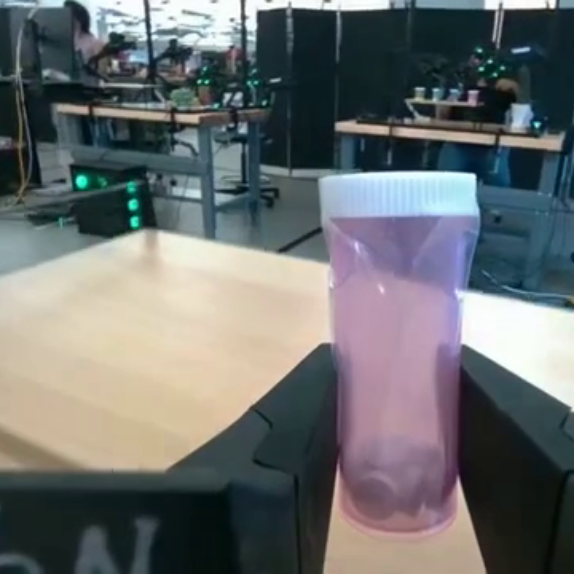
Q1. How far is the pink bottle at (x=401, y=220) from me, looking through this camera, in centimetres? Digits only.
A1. 7.9

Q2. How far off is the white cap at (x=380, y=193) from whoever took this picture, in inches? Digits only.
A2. 3.1

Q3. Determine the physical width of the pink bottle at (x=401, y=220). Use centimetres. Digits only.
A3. 2.2

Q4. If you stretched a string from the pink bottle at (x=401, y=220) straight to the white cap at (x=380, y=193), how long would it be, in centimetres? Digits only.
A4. 0.5

